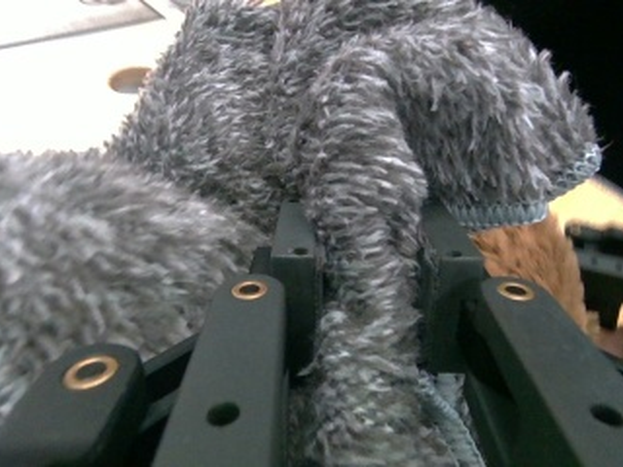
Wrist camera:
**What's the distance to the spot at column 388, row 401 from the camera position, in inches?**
3.1 inches

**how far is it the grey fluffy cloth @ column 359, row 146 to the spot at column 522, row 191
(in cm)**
4.1 centimeters

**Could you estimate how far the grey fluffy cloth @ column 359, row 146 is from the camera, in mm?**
90 millimeters

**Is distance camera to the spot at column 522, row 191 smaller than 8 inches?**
yes

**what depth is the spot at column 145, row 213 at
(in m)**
0.104 meters

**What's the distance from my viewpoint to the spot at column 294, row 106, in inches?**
4.2 inches

